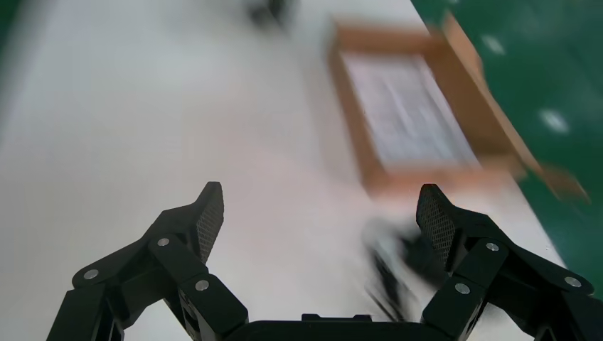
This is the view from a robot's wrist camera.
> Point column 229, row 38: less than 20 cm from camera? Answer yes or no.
No.
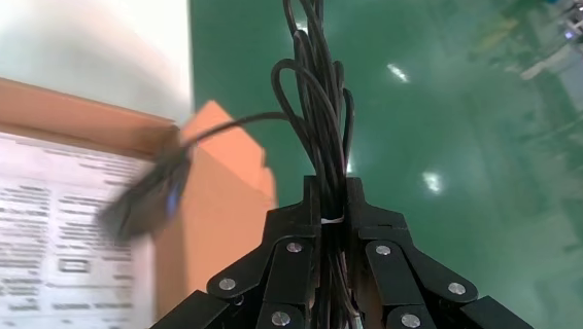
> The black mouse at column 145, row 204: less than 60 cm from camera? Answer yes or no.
Yes.
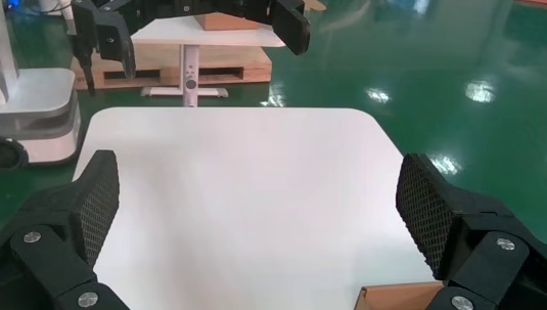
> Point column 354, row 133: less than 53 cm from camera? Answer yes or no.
No.
